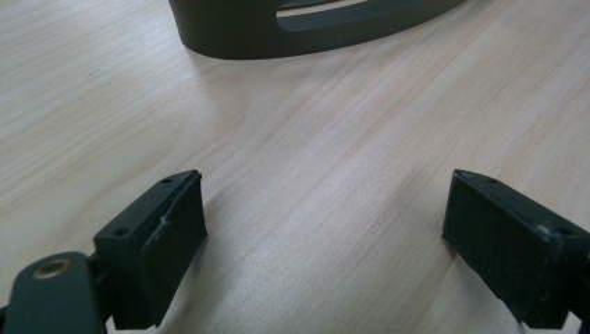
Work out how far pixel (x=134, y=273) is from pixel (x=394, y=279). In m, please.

Around 0.080 m, point to point.

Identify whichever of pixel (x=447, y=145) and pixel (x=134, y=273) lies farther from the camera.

pixel (x=447, y=145)

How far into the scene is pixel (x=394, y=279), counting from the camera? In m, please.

Around 0.103 m.

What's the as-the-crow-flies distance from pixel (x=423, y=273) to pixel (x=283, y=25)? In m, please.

Close to 0.123 m.

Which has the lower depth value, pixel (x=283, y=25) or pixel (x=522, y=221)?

Pixel (x=522, y=221) is in front.

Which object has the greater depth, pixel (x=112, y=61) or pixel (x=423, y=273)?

Pixel (x=112, y=61) sits farther back.

